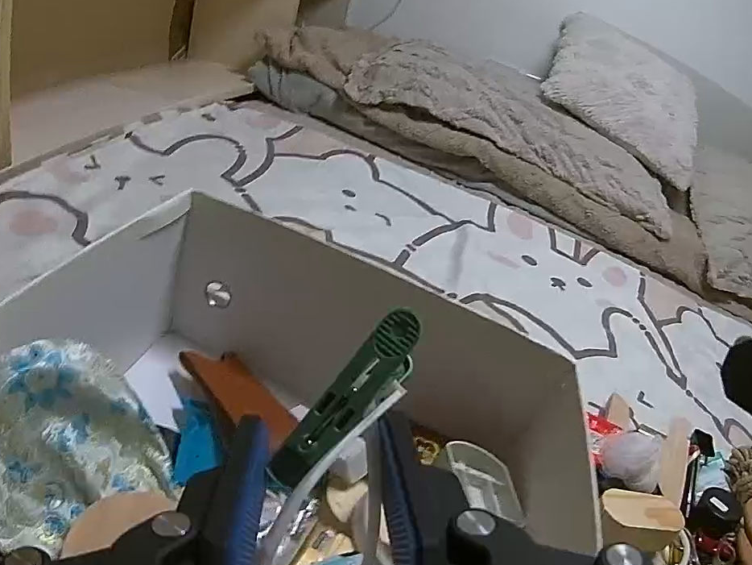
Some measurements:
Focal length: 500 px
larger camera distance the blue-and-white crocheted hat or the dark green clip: the blue-and-white crocheted hat
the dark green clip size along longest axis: 5 cm
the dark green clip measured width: 1 cm
